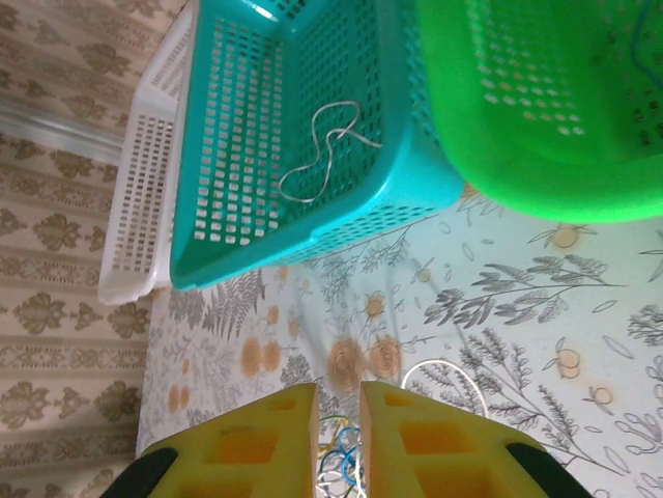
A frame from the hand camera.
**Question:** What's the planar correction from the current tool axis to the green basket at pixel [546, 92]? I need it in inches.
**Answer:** right by 3.9in and up by 2.3in

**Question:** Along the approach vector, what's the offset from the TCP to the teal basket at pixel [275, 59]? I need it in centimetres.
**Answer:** 42.8cm

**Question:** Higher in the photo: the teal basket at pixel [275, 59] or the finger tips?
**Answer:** the teal basket at pixel [275, 59]

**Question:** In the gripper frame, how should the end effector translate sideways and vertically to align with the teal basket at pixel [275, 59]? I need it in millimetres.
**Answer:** left by 64mm and up by 73mm

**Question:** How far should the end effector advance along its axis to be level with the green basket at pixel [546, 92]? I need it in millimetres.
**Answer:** 130mm

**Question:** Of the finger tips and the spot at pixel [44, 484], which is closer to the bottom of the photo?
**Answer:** the spot at pixel [44, 484]

